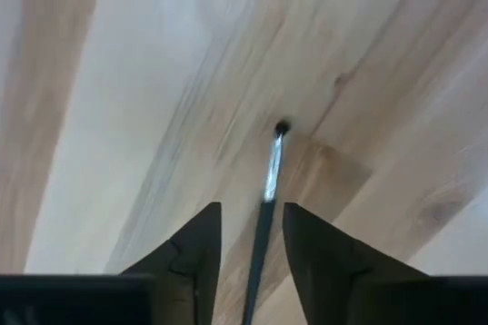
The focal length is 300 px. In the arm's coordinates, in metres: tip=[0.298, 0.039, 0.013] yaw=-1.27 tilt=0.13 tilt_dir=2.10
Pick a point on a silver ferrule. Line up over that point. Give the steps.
Silver ferrule: at (274, 166)
Where the gripper would land: (257, 187)
Offset right in the image ≈ 0.008 m
Offset up in the image ≈ 0.011 m
Image right, in the arm's axes = (cos(yaw), sin(yaw)) = (cos(-1.27), sin(-1.27)) = (0.296, -0.955)
Image up, in the arm's axes = (-sin(yaw), cos(yaw)) = (0.955, 0.296)
Move = offset right × image right + offset up × image up = 0.008 × (0.296, -0.955) + 0.011 × (0.955, 0.296) = (0.013, -0.004) m
Goal = tip + move = (0.298, 0.039) + (0.013, -0.004) = (0.311, 0.035) m
Distance to move = √(0.013² + (-0.004)²) = 0.014 m
Lined up before the move (within 0.02 m)? 0.014 < 0.02, so yes
